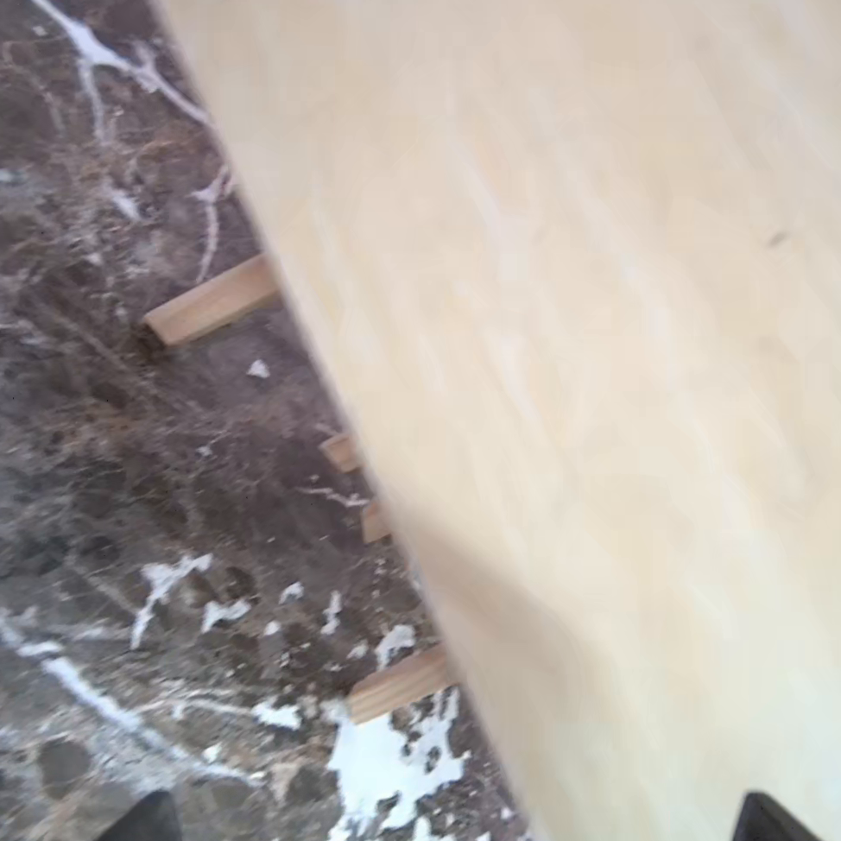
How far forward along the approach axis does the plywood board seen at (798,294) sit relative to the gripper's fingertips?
0.068 meters
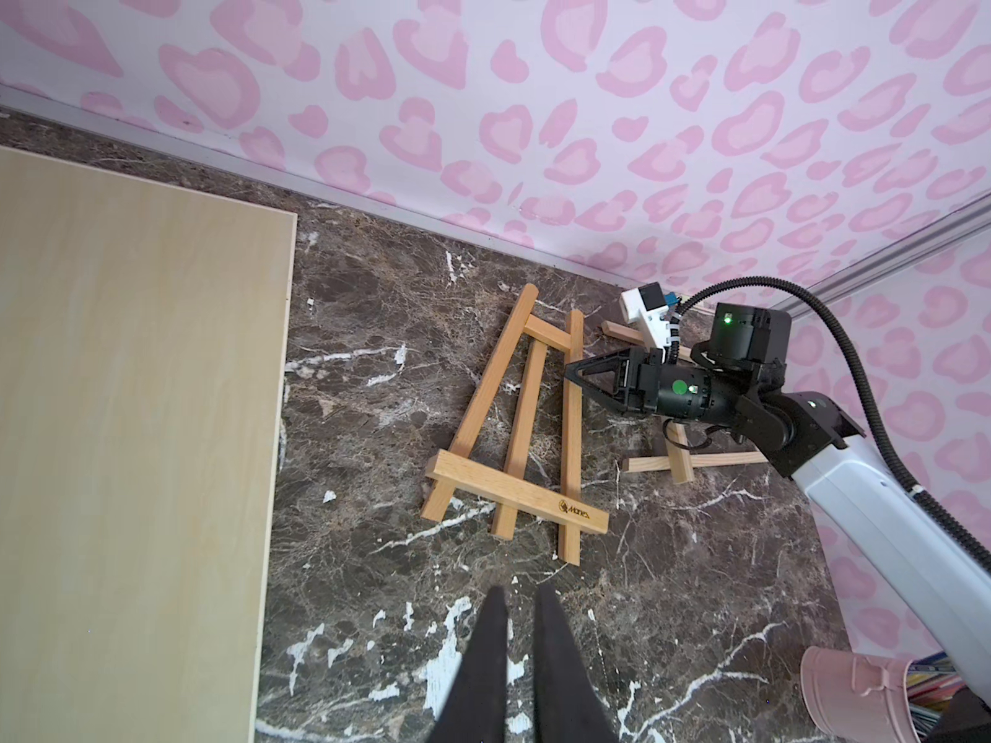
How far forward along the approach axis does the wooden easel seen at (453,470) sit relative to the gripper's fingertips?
0.229 meters
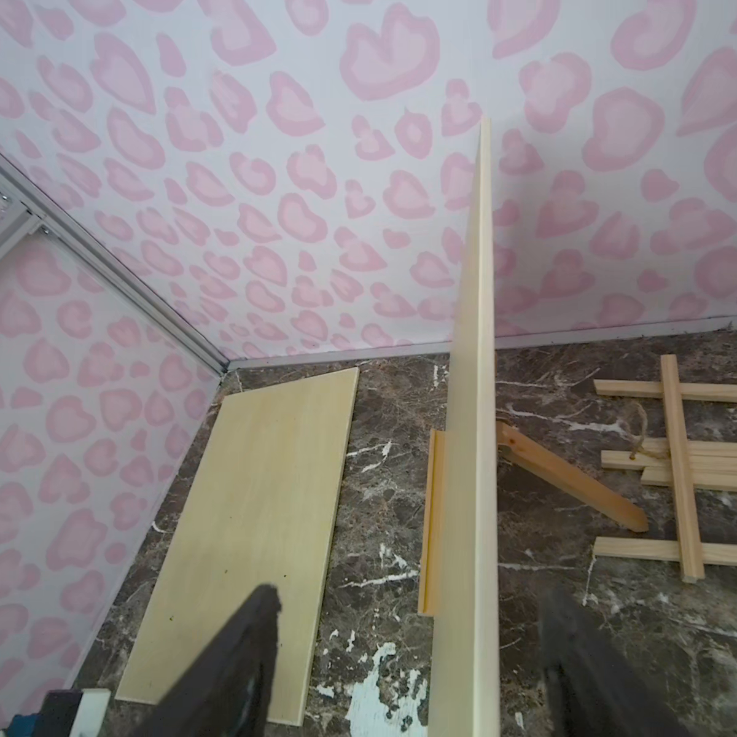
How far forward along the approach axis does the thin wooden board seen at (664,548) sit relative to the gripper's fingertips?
0.219 meters
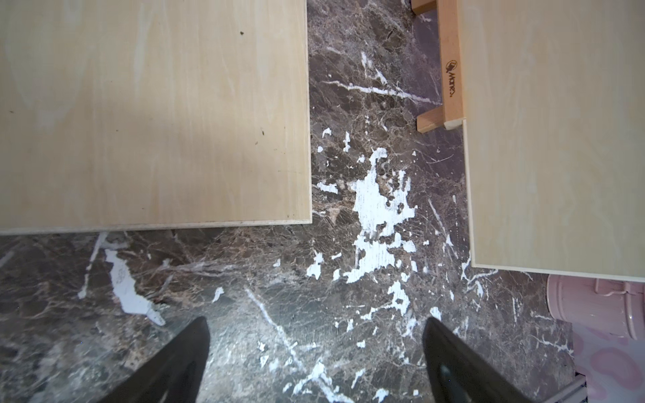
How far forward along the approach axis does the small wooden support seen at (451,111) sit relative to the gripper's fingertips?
0.206 meters
